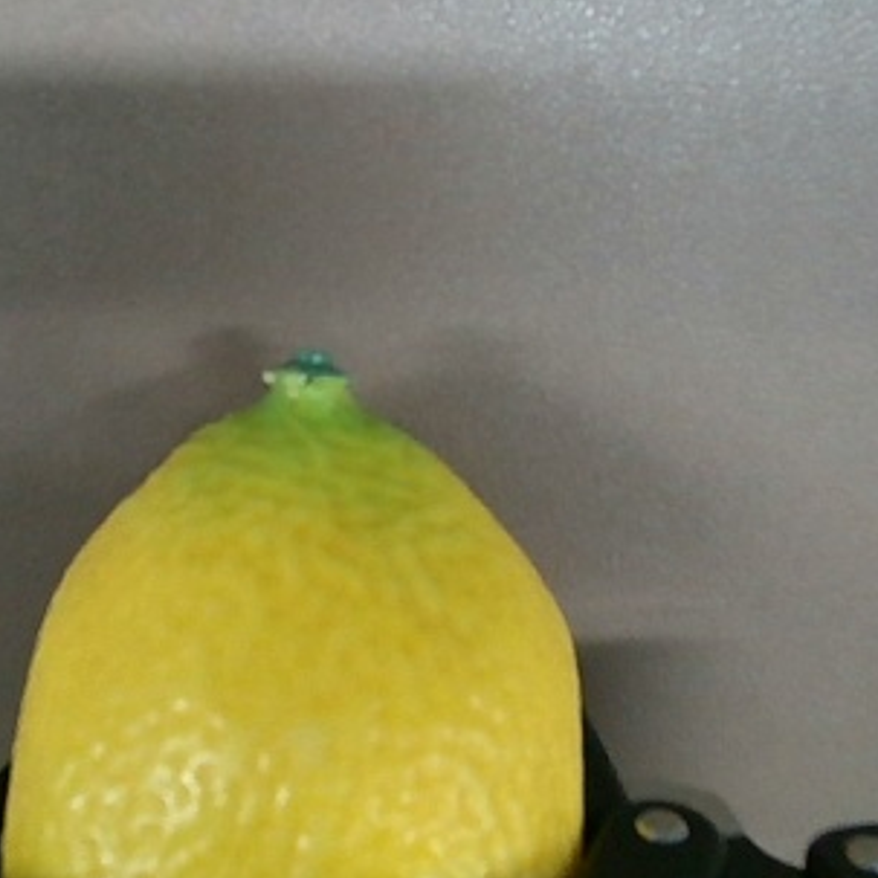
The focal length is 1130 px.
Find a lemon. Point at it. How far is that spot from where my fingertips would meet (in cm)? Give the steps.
Where the fingertips would meet: at (324, 714), depth ~ 16.4 cm
Lemon: at (297, 757), depth ~ 9.4 cm
Ahead = object depth - fingertip depth = 9.4 - 16.4 = -7.0 cm
Right of the fingertips ~ 0.2 cm
Down from the fingertips ~ -2.2 cm
Distance = sqrt(ahead**2 + right**2 + down**2) = sqrt((-7.0)**2 + 0.2**2 + (-2.2)**2) = 7.3 cm
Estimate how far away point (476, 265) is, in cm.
14.4
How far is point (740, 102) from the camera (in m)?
0.140
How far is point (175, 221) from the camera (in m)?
0.141
